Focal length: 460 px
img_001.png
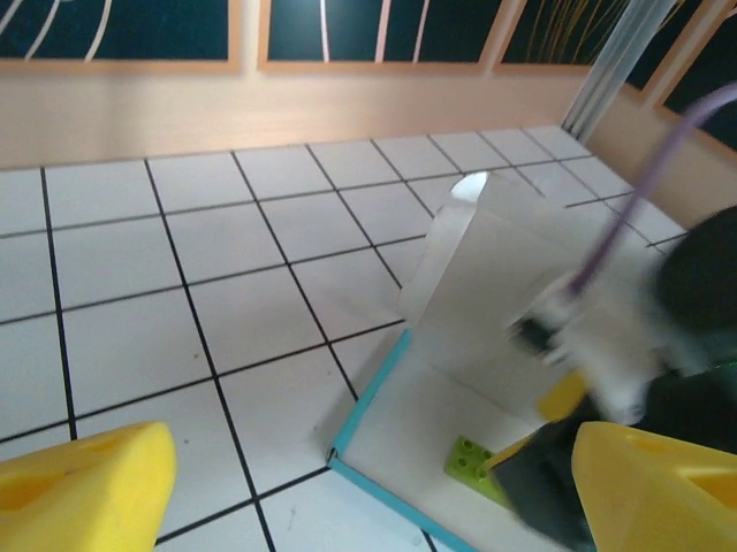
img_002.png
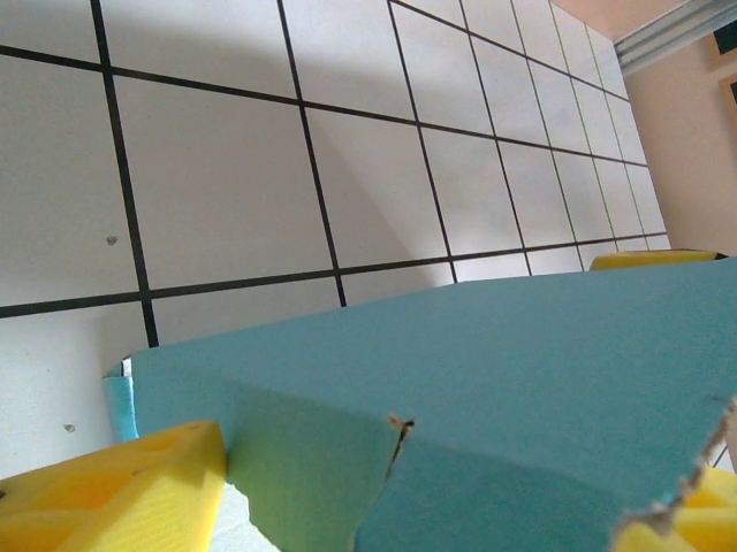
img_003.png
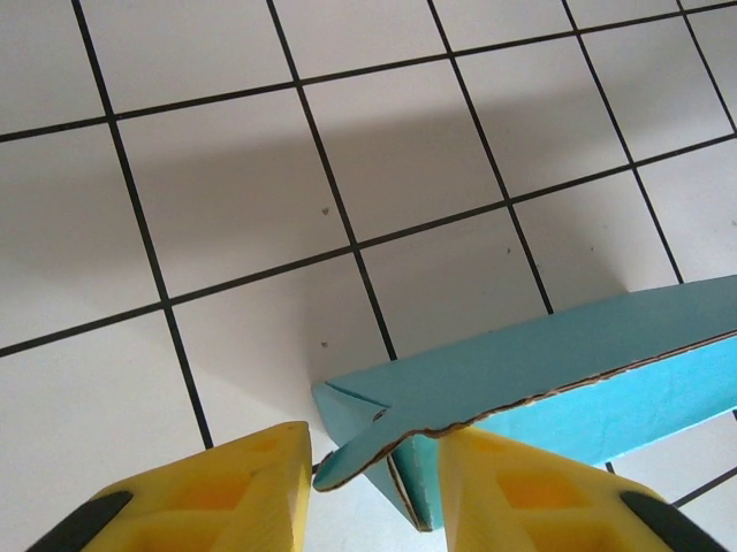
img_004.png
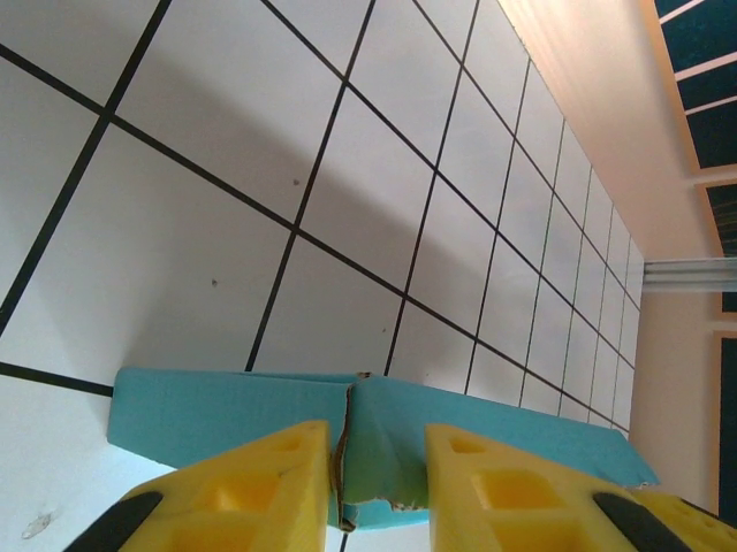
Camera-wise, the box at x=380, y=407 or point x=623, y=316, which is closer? the box at x=380, y=407
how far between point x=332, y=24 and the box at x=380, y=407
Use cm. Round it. 24 centimetres
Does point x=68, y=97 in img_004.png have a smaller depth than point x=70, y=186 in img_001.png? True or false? true
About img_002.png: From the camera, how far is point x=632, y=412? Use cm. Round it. 6 centimetres
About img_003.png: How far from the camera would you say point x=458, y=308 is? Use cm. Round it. 26 centimetres
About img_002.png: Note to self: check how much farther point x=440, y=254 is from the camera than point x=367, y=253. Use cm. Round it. 4 centimetres
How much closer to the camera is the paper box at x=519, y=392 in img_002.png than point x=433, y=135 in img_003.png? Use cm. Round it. 20 centimetres
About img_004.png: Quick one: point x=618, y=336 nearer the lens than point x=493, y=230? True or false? false
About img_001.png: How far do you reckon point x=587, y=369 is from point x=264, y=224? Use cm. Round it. 36 centimetres
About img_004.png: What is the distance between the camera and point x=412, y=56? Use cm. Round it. 32 centimetres
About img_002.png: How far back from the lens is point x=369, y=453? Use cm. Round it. 7 centimetres
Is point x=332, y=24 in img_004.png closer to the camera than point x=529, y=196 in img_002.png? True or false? true
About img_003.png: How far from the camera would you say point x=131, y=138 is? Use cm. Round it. 23 centimetres
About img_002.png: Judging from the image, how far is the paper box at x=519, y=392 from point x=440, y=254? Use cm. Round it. 24 centimetres
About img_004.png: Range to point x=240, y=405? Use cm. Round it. 13 centimetres
